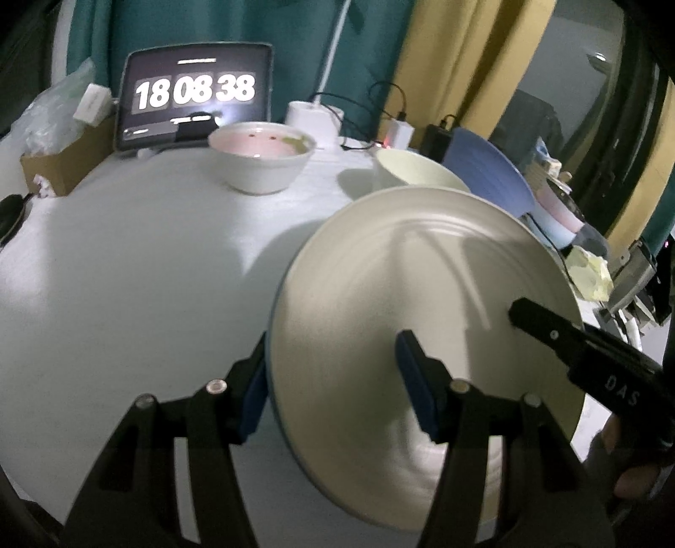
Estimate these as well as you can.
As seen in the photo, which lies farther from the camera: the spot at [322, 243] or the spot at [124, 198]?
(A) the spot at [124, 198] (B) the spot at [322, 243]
(A)
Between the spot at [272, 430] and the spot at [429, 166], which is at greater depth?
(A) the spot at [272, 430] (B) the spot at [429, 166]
(B)
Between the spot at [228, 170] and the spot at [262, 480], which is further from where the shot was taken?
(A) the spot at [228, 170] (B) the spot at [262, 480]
(A)
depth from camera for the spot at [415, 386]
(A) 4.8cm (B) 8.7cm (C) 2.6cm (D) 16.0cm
(B)
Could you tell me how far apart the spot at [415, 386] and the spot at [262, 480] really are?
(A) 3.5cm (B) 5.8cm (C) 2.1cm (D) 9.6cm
(D)
